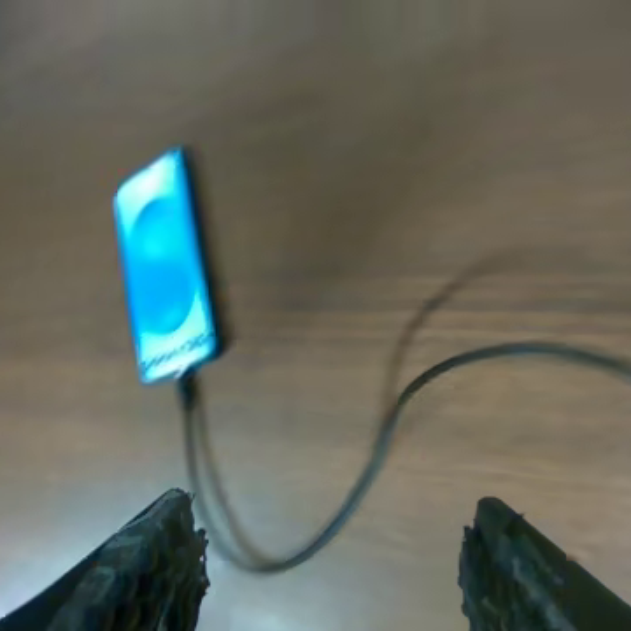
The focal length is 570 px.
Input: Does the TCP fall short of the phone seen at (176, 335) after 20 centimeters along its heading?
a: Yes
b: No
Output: a: Yes
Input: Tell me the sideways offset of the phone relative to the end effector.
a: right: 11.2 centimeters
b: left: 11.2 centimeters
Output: b: left: 11.2 centimeters
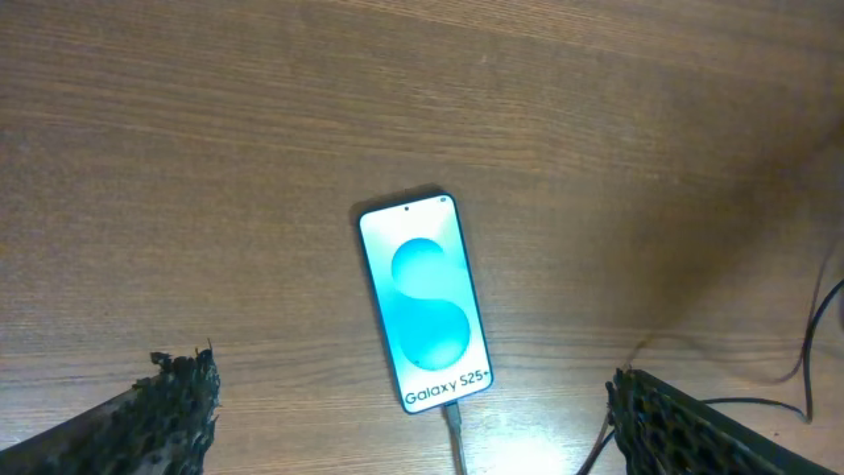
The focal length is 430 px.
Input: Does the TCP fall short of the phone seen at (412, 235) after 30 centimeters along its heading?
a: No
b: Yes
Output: a: No
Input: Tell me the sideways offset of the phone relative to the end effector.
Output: left: 0.8 centimeters
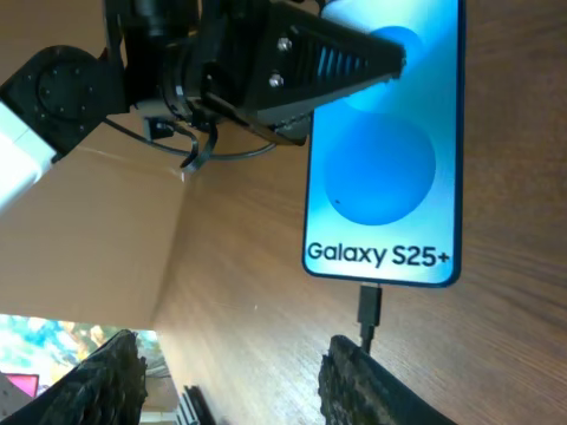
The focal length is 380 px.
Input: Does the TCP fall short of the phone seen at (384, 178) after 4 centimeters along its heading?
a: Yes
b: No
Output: a: Yes
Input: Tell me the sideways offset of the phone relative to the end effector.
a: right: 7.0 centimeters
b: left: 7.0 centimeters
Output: a: right: 7.0 centimeters
